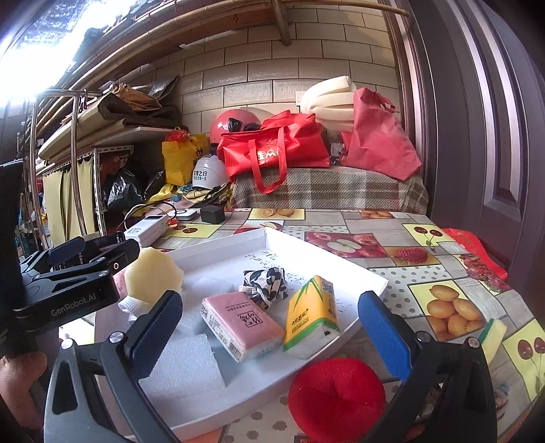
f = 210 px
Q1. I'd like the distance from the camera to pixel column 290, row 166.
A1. roughly 0.710 m

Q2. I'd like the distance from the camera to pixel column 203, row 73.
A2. roughly 0.925 m

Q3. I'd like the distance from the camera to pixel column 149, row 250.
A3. roughly 0.206 m

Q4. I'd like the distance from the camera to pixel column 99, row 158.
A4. roughly 0.781 m

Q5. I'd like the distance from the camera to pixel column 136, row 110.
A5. roughly 0.718 m

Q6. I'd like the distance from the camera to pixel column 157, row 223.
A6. roughly 0.461 m

